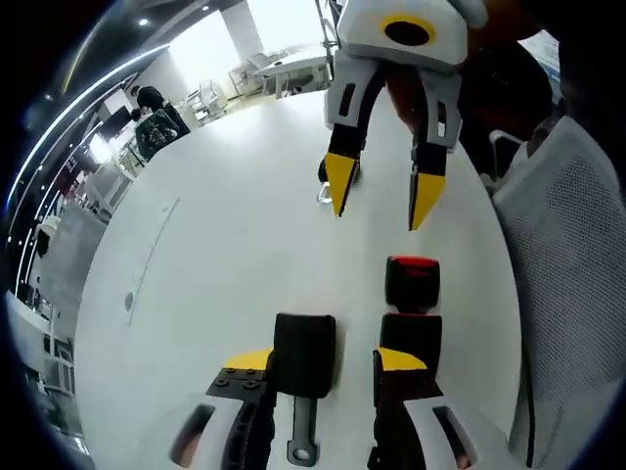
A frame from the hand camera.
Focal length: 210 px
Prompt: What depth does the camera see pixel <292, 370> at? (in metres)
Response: 0.144m

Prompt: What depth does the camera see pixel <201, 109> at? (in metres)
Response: 2.679m

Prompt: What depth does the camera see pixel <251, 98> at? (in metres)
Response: 2.948m

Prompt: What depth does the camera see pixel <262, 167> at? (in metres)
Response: 0.325m

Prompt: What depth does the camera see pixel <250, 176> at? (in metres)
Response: 0.319m

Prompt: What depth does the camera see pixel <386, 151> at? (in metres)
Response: 0.287m

